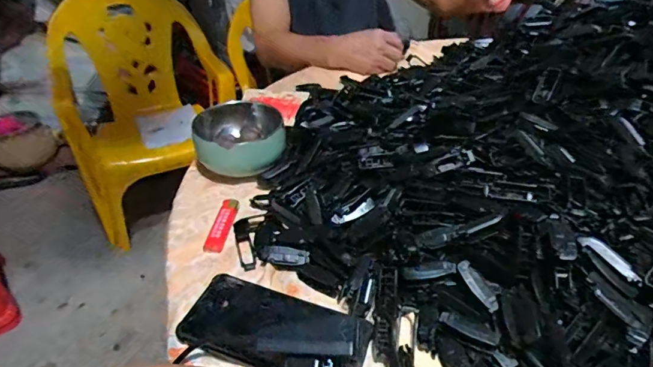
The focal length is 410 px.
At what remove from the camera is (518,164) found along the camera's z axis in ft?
1.343

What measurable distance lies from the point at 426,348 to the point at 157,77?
66.97 inches

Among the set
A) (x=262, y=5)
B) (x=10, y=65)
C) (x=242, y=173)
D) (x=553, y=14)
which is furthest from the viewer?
(x=10, y=65)

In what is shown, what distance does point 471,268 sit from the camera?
1.214 ft

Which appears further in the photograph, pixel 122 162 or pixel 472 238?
pixel 122 162

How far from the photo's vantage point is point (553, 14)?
625 mm

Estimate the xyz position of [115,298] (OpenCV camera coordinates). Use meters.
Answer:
(-0.713, 0.388, 1.391)

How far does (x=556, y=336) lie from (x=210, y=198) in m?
0.399

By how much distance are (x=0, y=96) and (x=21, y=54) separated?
0.971ft

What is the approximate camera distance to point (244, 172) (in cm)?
55.1

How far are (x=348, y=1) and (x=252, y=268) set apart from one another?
100.0 centimetres

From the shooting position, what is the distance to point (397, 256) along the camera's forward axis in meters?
0.385

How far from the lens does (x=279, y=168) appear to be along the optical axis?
1.788ft

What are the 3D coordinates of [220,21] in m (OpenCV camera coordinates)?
(-0.628, -0.958, 2.485)

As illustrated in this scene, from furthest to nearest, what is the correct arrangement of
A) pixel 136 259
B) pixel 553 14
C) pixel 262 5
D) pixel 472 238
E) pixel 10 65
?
pixel 10 65, pixel 136 259, pixel 262 5, pixel 553 14, pixel 472 238

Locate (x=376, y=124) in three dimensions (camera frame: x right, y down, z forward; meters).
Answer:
(0.061, -0.072, 0.513)

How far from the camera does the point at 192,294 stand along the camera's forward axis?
0.406 metres

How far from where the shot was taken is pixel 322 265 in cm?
42.3

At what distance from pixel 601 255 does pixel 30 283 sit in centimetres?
166.7

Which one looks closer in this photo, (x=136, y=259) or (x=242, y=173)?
(x=242, y=173)

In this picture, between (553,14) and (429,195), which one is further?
(553,14)

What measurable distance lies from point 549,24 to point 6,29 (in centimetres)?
198.7

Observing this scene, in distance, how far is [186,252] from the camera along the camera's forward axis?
1.482 feet
